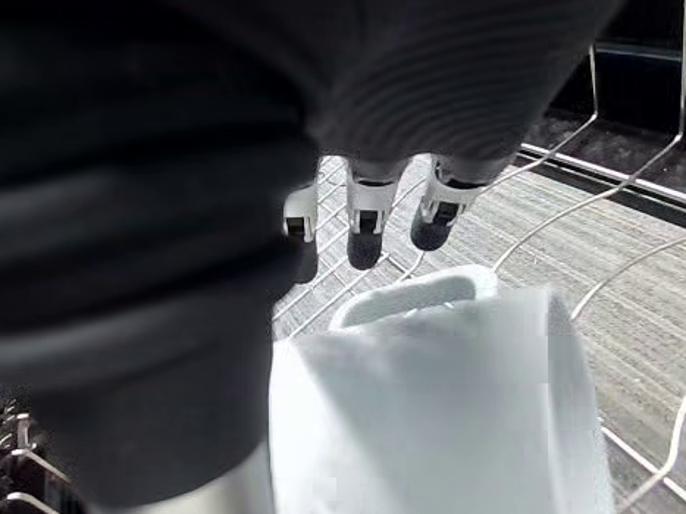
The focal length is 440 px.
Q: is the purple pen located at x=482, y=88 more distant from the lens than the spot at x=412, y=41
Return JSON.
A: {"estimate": null}
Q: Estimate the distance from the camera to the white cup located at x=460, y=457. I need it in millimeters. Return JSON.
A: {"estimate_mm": 93}
